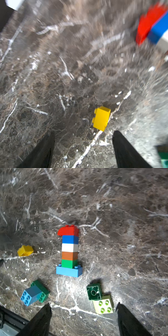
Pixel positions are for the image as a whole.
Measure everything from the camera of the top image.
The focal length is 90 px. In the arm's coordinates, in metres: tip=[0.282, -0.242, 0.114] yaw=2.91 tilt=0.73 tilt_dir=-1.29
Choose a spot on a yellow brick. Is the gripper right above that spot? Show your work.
Yellow brick: at (101, 118)
Where the gripper would land: (99, 119)
Error right in the image ≈ 0.004 m
Error up in the image ≈ 0.000 m
Image right, in the arm's axes = (cos(yaw), sin(yaw)) = (cos(2.91), sin(2.91)) = (-0.973, 0.230)
Image up, in the arm's axes = (-sin(yaw), cos(yaw)) = (-0.230, -0.973)
Move = error right * image right + error up * image up = 0.004 * (-0.973, 0.230) + 0.000 * (-0.230, -0.973) = (-0.004, 0.001) m
New position = tip + move = (0.282, -0.242) + (-0.004, 0.001) = (0.278, -0.241) m
Length of the move = sqrt((-0.004)^2 + 0.001^2) = 0.004 m
Lined up (within 0.02 m)? 0.004 < 0.02, so yes
